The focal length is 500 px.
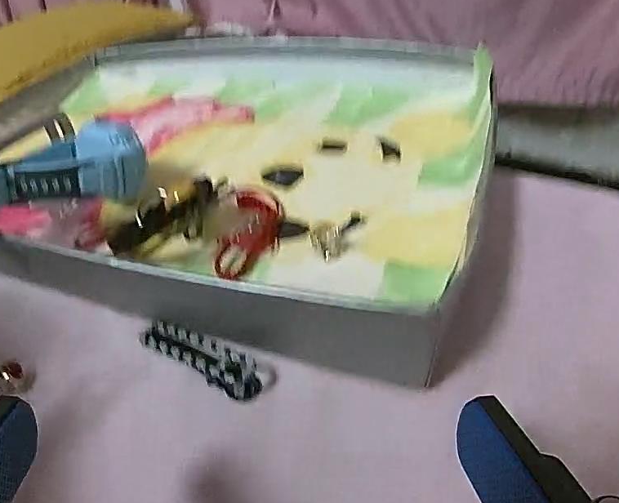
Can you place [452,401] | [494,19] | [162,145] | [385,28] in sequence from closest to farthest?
[452,401] → [162,145] → [494,19] → [385,28]

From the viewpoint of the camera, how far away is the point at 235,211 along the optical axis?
235mm

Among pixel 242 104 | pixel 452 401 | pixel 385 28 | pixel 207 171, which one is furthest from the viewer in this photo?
pixel 385 28

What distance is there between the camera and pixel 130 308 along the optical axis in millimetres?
188

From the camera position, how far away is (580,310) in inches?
7.01

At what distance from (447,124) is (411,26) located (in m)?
1.046

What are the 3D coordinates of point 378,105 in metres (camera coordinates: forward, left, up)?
(0.322, -0.047, 0.096)

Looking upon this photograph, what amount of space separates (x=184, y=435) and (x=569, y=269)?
166 millimetres

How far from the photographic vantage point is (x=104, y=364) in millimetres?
177

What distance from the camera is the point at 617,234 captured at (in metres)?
0.208

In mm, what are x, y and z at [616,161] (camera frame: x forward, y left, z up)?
(1192, -859, 247)

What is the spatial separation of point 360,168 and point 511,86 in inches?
42.86

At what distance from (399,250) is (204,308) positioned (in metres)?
0.084

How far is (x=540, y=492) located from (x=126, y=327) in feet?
0.539

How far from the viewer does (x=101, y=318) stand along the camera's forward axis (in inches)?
7.68

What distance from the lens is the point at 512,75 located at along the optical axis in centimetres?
114.8

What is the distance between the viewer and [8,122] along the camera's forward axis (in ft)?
1.126

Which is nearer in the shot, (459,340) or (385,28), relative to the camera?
(459,340)

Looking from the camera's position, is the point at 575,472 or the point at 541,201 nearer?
the point at 575,472

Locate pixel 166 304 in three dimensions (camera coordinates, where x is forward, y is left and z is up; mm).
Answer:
(174, 51, -19)

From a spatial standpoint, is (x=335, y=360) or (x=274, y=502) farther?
(x=335, y=360)

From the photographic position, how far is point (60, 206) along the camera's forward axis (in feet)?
0.836

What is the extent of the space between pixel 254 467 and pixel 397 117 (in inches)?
9.13
